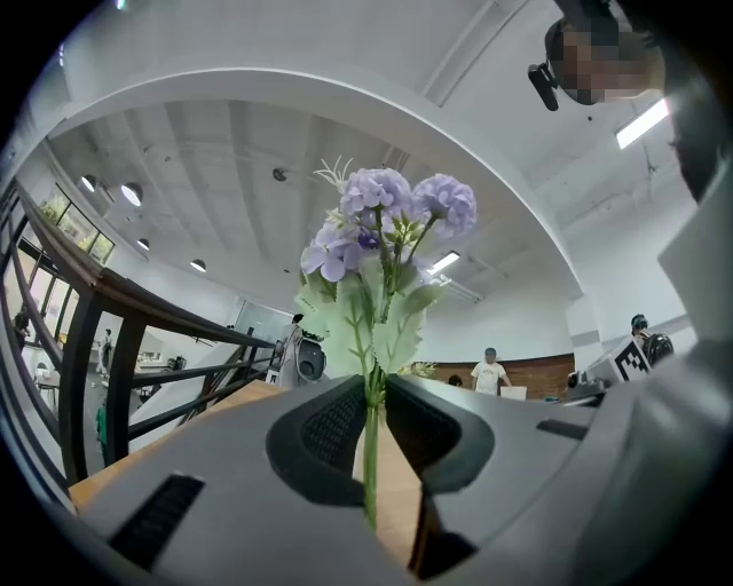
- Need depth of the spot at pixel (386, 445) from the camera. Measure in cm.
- I'd say 51.7 centimetres.
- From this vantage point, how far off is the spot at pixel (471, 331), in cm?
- Roughly 349.4 centimetres from the viewpoint.
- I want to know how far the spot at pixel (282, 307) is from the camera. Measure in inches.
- That's 231.4 inches.
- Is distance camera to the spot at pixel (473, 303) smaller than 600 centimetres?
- Yes
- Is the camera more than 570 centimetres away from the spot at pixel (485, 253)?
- No
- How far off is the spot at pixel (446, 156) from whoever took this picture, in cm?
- 80.5 centimetres from the camera.
